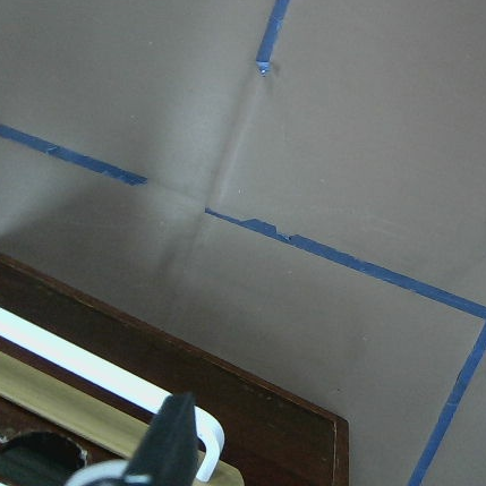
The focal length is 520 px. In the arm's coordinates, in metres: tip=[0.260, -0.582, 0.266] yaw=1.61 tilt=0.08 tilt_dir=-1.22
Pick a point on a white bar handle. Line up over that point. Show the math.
White bar handle: at (32, 338)
Where the gripper would land: (352, 248)
Gap right in the image ≈ -0.171 m
Gap up in the image ≈ -0.019 m
Image right, in the arm's axes = (cos(yaw), sin(yaw)) = (cos(1.61), sin(1.61)) = (-0.039, 0.999)
Image up, in the arm's axes = (-sin(yaw), cos(yaw)) = (-0.999, -0.039)
Move = gap right × image right + gap up × image up = -0.171 × (-0.039, 0.999) + (-0.019) × (-0.999, -0.039) = (0.026, -0.170) m
New position = tip + move = (0.260, -0.582) + (0.026, -0.170) = (0.286, -0.752) m
Length of the move = √(0.026² + (-0.170)²) = 0.172 m
Already lined up (within 0.02 m)? 0.172 ≥ 0.02, so no
